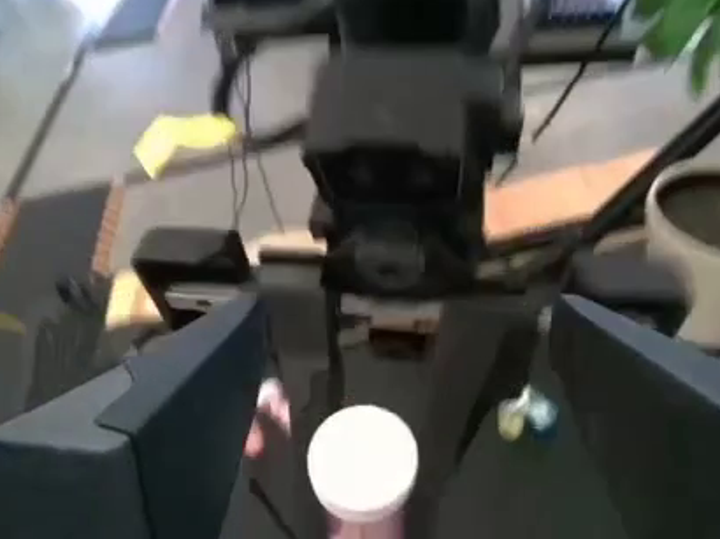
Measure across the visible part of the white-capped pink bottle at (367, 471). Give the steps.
Real size ≈ 2.5 cm
Opposite edges: (308, 471), (417, 471)
Size in pixels = 417 − 308 = 109 px
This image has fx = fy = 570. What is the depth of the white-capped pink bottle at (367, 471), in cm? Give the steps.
Depth = focal length × real size / size in pixels = 570 × 2.5 / 109 = 13.1 cm
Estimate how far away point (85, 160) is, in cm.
268.7
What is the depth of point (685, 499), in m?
0.070
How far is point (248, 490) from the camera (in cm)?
51.1
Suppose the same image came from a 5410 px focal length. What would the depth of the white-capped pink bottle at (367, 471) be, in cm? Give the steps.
Depth = focal length × real size / size in pixels = 5410 × 2.5 / 109 = 124.1 cm
